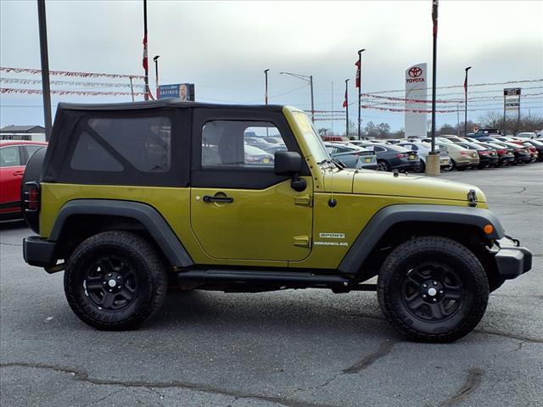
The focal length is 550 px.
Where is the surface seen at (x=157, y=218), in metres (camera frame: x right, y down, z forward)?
(-0.95, 0.12, 4.60)

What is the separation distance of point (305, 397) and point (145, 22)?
21229 millimetres

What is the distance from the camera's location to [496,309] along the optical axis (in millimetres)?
5203

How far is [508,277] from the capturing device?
4340 millimetres

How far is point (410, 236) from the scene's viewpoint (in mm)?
4613

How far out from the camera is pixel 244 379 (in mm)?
3803

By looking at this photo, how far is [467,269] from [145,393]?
2.54 m

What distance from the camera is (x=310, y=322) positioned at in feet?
16.3

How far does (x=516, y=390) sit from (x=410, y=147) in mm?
25342

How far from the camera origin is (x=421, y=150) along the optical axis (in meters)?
28.0

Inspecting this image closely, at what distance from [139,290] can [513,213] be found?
9.68 m

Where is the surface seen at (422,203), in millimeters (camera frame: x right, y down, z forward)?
(1197, -3, 4367)

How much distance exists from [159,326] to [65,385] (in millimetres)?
1212

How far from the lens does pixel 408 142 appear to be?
1205 inches

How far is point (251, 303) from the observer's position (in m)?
5.59

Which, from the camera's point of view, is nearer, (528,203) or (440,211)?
(440,211)

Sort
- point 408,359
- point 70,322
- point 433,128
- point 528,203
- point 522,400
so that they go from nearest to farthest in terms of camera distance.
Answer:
point 522,400
point 408,359
point 70,322
point 528,203
point 433,128

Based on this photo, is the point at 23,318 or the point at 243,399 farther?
the point at 23,318

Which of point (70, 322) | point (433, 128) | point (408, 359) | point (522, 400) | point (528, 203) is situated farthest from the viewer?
point (433, 128)

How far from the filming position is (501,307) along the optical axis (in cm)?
528

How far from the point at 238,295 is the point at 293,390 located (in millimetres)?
2309

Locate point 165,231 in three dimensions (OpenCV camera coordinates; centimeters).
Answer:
(-88, 24, 459)

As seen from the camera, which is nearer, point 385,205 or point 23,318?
point 385,205
